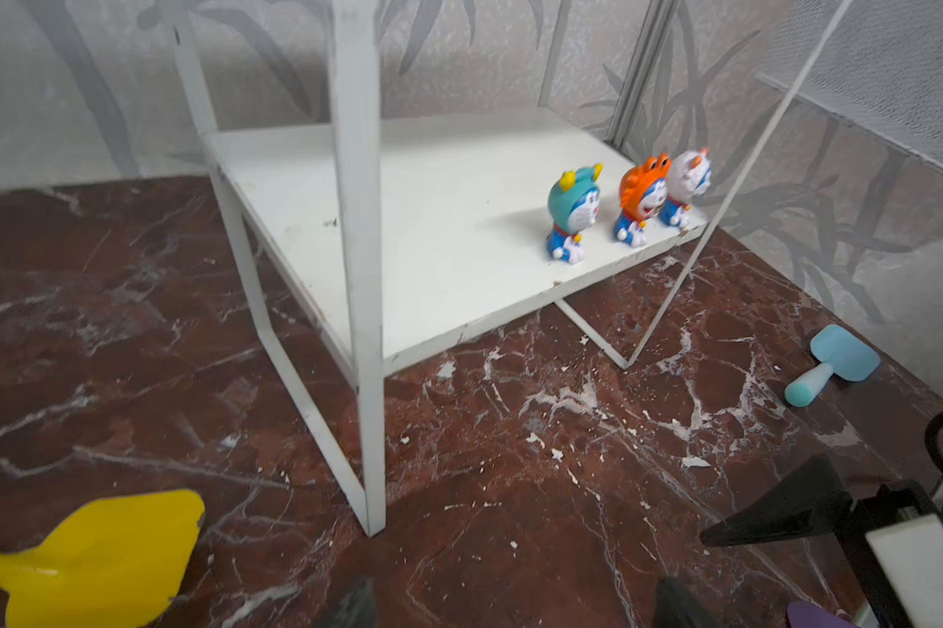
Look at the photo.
1. If the left and right halves of the photo were swapped, would the yellow shovel end up in the left half?
A. no
B. yes
A
2. Say someone nudges the yellow shovel straight toward the middle of the picture. Would it slide right or left?
A. left
B. right
B
